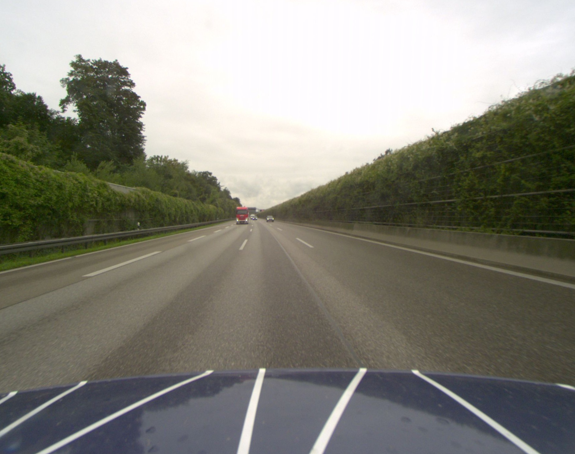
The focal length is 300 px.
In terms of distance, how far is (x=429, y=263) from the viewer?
9920mm

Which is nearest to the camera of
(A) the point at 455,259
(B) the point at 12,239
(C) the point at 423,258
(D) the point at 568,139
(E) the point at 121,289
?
(E) the point at 121,289

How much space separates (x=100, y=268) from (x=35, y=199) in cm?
666

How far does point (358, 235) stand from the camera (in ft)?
66.2

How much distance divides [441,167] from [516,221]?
3.73 m

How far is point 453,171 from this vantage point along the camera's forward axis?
1194 centimetres

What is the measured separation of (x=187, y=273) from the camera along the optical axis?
29.1 ft

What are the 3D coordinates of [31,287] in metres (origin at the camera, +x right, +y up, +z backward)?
(-6.77, -1.61, -7.35)

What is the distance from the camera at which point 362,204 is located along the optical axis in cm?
2159

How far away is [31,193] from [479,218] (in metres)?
18.0

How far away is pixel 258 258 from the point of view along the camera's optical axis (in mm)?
11895

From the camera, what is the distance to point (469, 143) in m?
10.7

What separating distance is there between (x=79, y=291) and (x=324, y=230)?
24329 mm

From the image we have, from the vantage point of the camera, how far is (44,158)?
21144mm

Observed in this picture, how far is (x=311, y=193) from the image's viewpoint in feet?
132

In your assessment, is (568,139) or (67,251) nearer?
(568,139)

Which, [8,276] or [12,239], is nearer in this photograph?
[8,276]

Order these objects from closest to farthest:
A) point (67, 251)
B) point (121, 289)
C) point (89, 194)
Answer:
1. point (121, 289)
2. point (67, 251)
3. point (89, 194)

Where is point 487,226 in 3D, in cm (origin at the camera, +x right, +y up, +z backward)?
(614, 2, -985)

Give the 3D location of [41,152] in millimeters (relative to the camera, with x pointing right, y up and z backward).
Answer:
(-15449, 4660, -17276)

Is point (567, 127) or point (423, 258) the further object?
point (423, 258)

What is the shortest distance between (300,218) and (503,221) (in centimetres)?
3959

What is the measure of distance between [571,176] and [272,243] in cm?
1309
